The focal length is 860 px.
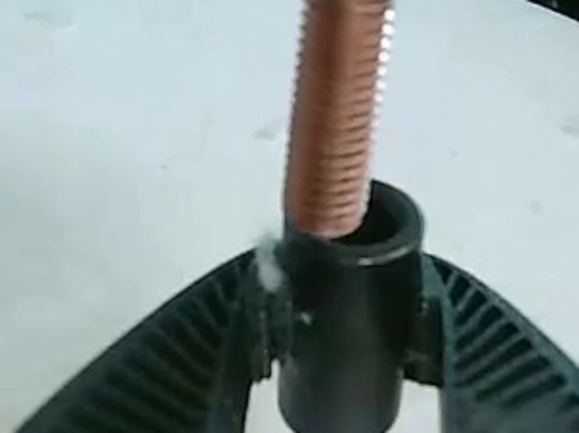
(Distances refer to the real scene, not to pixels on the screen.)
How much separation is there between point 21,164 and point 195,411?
0.25 m

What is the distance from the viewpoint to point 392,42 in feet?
1.39

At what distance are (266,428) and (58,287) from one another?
8.5cm

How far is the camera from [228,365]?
0.357 feet

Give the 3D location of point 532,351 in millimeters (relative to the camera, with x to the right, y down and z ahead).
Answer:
(30, 17, 108)

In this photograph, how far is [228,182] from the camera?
0.33 meters

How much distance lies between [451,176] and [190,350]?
25.0cm

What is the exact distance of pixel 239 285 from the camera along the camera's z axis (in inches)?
4.98

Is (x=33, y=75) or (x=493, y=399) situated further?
(x=33, y=75)

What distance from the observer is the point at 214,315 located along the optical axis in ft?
0.39

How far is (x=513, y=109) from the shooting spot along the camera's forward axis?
38.7 cm

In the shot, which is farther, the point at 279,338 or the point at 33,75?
the point at 33,75

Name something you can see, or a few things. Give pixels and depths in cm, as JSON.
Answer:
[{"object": "short black cylindrical sleeve", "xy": [350, 363], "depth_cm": 12.7}]

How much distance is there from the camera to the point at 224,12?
435mm

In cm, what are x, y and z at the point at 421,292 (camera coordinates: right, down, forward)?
(1.9, 1.1, 12.8)

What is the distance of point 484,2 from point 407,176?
17.3 centimetres

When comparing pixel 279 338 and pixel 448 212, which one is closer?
pixel 279 338

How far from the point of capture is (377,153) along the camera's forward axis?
35.3 centimetres
